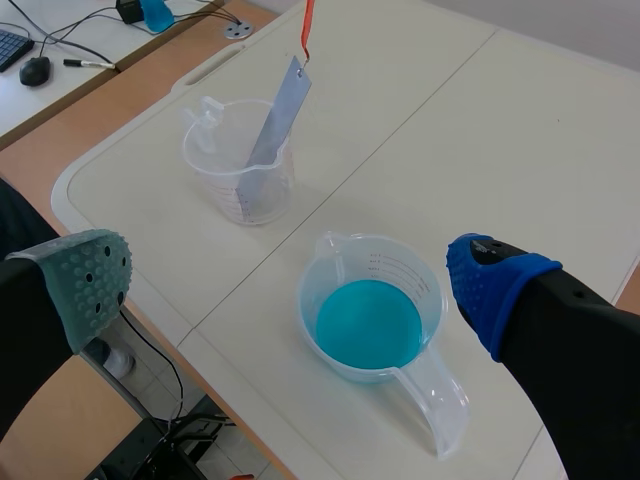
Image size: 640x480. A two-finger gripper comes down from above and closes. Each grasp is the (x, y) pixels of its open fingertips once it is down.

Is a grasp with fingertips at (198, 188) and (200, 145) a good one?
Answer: No

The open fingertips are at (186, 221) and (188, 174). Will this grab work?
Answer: No

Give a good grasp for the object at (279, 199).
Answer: [[249, 134], [338, 98]]

